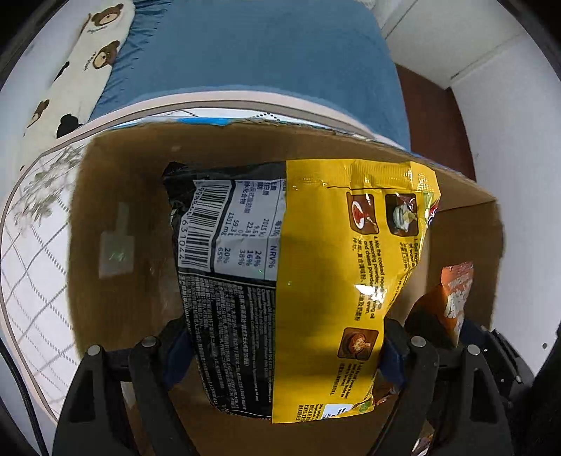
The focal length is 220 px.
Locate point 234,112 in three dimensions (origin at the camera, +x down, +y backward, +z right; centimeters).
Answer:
(-13.1, -19.0, -5.0)

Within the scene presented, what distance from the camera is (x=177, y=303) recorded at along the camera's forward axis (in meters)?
0.161

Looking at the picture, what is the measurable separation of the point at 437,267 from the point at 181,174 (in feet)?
0.907

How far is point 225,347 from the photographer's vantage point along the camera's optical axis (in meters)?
0.080

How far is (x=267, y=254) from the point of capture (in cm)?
7.5

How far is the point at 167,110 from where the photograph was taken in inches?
6.96

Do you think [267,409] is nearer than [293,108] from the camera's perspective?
Yes

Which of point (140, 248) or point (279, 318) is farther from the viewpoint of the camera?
point (140, 248)

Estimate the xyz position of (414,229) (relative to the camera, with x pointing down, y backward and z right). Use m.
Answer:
(-0.004, -0.078, 0.055)

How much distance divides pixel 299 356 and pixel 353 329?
0.079ft

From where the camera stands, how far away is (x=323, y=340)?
0.246 feet

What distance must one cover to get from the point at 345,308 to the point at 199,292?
5.6 centimetres

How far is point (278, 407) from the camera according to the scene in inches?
3.22

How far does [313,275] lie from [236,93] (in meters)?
0.222

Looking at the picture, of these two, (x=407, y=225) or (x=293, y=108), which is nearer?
(x=407, y=225)

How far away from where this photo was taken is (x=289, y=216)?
0.256 ft

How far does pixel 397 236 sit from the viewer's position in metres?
0.078

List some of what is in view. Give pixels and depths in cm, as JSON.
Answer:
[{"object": "yellow-and-black noodle packet", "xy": [315, 280], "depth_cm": 7.4}]
